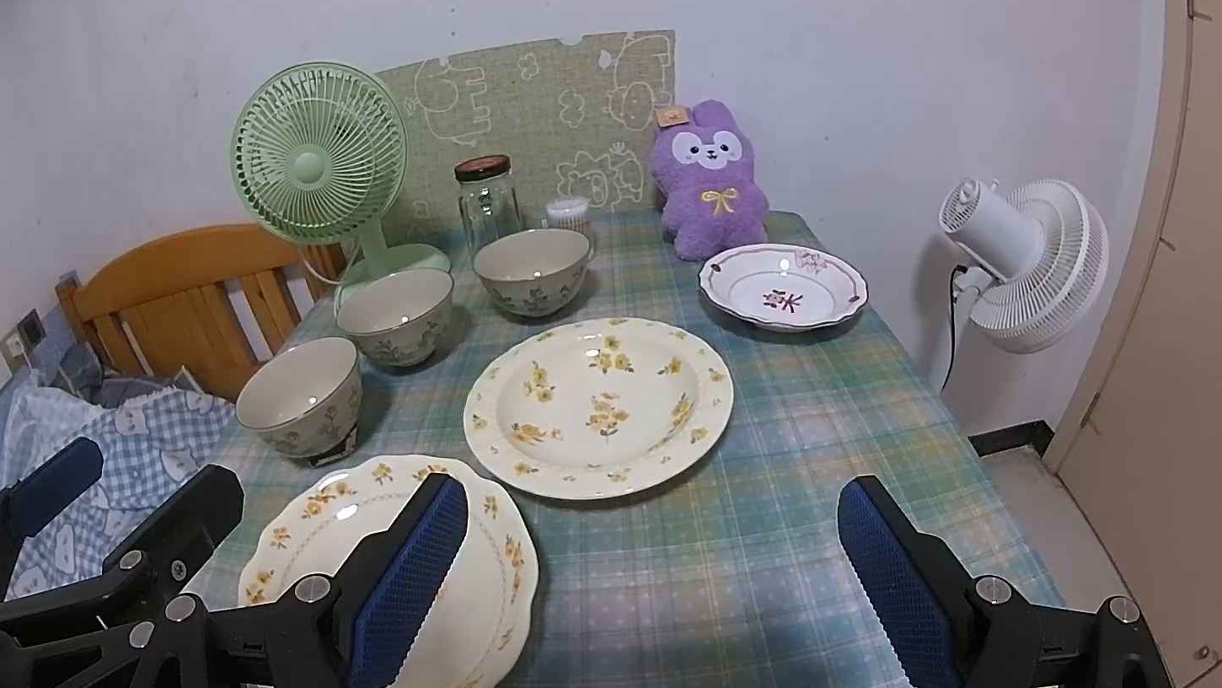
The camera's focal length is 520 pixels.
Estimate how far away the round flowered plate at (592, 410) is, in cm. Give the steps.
True span ≈ 20.4 cm
Opposite edges: (465, 435), (731, 382)
Span in pixels = √((731 − 465)² + (435 − 382)²) = 271 px
Distance from the camera = focal length × true span / span in pixels = 520 × 20.4 / 271 = 39.1 cm
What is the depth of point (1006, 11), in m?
0.58
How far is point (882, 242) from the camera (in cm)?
82.4
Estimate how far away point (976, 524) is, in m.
0.29
